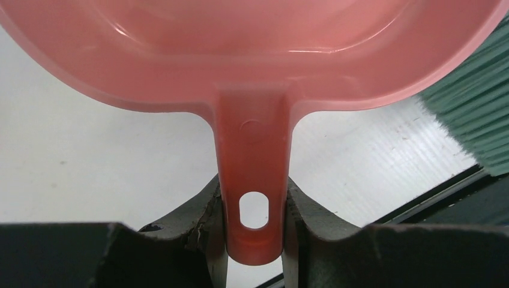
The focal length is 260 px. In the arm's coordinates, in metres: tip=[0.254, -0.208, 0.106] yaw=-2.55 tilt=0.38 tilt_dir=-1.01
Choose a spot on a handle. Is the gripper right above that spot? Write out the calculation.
Handle: at (253, 131)
Spot straight below the gripper: (255, 178)
Gap right in the image ≈ -0.001 m
Gap up in the image ≈ 0.047 m
Image right, in the arm's axes = (cos(yaw), sin(yaw)) = (cos(-2.55), sin(-2.55)) = (-0.830, -0.558)
Image up, in the arm's axes = (-sin(yaw), cos(yaw)) = (0.558, -0.830)
Move = gap right * image right + gap up * image up = -0.001 * (-0.830, -0.558) + 0.047 * (0.558, -0.830) = (0.027, -0.038) m
New position = tip + move = (0.254, -0.208) + (0.027, -0.038) = (0.281, -0.246) m
Distance to move = sqrt(0.027^2 + (-0.038)^2) = 0.047 m
Lined up (within 0.02 m)? 0.047 >= 0.02, so no
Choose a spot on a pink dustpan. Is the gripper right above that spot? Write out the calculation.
Pink dustpan: at (129, 49)
Spot straight below the gripper: (255, 178)
Gap right in the image ≈ -0.051 m
Gap up in the image ≈ 0.071 m
Image right, in the arm's axes = (cos(yaw), sin(yaw)) = (cos(-2.55), sin(-2.55)) = (-0.830, -0.558)
Image up, in the arm's axes = (-sin(yaw), cos(yaw)) = (0.558, -0.830)
Move = gap right * image right + gap up * image up = -0.051 * (-0.830, -0.558) + 0.071 * (0.558, -0.830) = (0.082, -0.030) m
New position = tip + move = (0.254, -0.208) + (0.082, -0.030) = (0.336, -0.238) m
Distance to move = sqrt(0.082^2 + (-0.030)^2) = 0.087 m
Lined up (within 0.02 m)? 0.087 >= 0.02, so no
